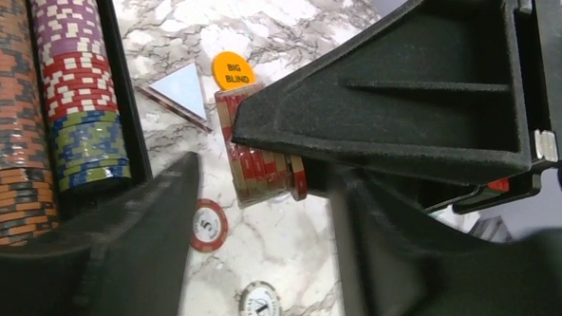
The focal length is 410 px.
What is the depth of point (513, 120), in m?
0.115
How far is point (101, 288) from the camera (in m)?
0.061
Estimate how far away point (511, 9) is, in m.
0.129
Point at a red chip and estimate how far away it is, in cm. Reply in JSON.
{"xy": [210, 225], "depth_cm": 31.1}
